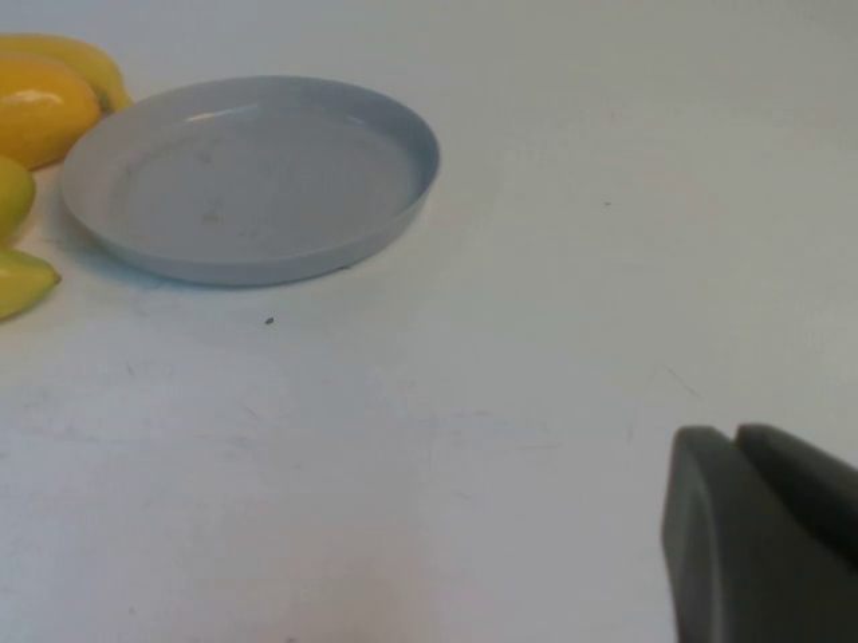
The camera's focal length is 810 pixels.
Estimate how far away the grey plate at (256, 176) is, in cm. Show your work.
Physical size ≈ 19.0 cm
Edge pixels: (61, 198), (437, 166)
Apparent size = √((437 - 61)² + (198 - 166)²) = 377 px
Depth = focal length · physical size / apparent size = 810 · 19.0 / 377 = 40.8 cm
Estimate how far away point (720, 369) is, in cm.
34.3
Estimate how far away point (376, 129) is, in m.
0.483
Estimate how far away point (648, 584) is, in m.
0.266
